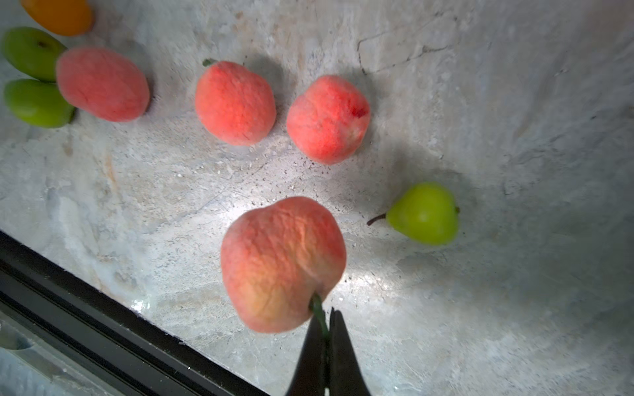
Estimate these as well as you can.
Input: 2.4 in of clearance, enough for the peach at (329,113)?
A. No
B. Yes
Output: B.
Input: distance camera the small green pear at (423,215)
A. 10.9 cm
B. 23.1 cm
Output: A.
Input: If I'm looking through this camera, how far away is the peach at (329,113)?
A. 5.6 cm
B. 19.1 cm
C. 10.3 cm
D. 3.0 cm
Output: C.
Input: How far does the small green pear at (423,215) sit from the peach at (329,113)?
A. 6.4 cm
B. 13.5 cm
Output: A.
